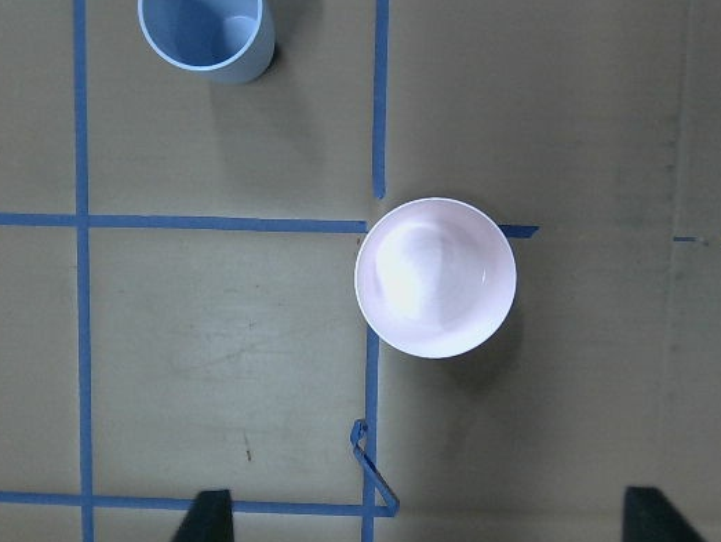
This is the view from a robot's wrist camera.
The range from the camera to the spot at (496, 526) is 53.5 centimetres.
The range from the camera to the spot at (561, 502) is 53.0 centimetres.
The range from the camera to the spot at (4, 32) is 51.2 centimetres.
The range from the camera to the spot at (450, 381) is 52.4 centimetres.
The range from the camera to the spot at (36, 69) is 51.5 centimetres.
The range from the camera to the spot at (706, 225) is 49.7 centimetres.
